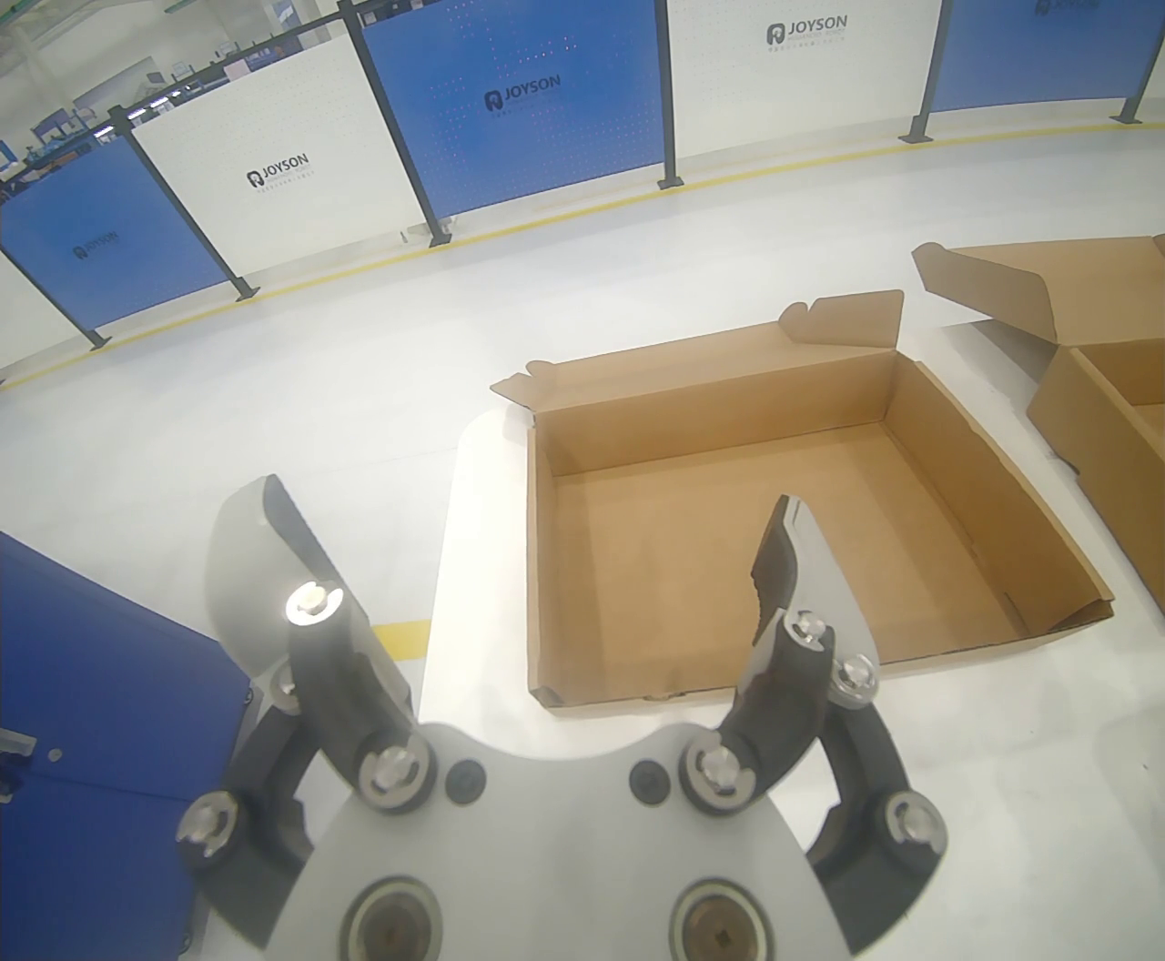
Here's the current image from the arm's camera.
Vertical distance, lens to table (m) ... 0.315
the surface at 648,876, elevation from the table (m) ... 0.244
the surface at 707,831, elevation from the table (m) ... 0.241
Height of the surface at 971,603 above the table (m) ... 0.000
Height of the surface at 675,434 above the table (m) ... 0.023
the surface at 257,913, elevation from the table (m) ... 0.246
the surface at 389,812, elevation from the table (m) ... 0.249
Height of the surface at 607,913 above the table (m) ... 0.246
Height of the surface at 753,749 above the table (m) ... 0.236
